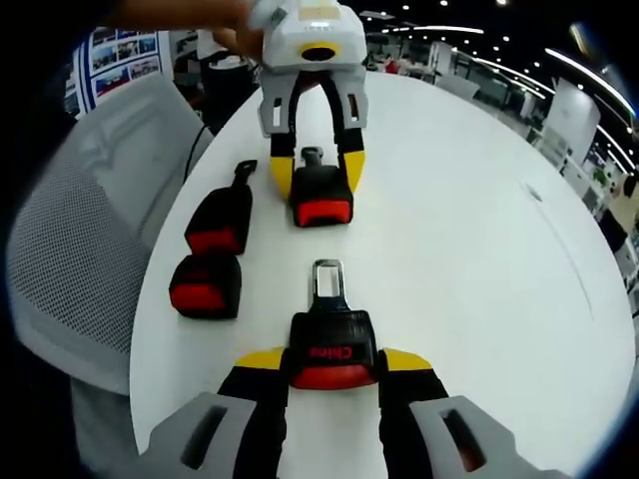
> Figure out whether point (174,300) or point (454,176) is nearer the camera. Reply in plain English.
Pretty sure it's point (174,300).
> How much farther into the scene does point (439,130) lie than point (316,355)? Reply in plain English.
28.7 centimetres behind.
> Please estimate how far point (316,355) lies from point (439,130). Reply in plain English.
Approximately 51.7 centimetres.
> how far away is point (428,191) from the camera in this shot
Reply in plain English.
Point (428,191) sits about 23.8 centimetres away.
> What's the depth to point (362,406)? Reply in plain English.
10.9 centimetres.
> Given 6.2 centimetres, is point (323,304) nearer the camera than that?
No.
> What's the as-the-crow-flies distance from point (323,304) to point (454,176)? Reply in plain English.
My estimate is 27.7 centimetres.
